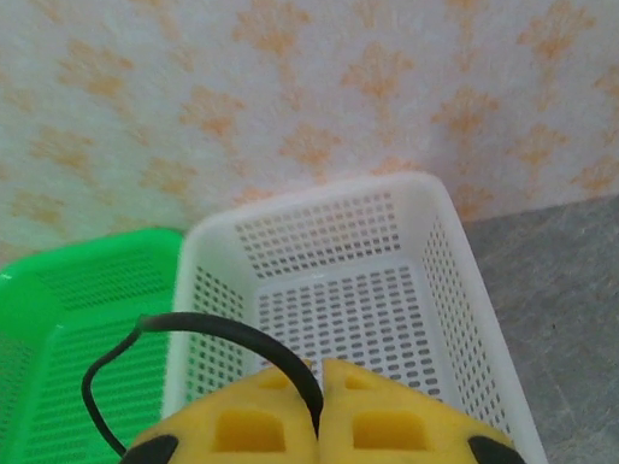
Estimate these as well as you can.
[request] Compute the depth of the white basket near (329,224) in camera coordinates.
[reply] approximately 486 millimetres
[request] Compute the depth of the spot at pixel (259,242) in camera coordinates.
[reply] approximately 488 millimetres
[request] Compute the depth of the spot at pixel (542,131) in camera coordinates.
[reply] approximately 434 millimetres
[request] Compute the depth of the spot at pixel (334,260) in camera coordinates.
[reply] approximately 519 millimetres
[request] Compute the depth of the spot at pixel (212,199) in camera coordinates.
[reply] approximately 484 millimetres
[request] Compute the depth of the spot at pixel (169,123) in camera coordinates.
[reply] approximately 404 millimetres
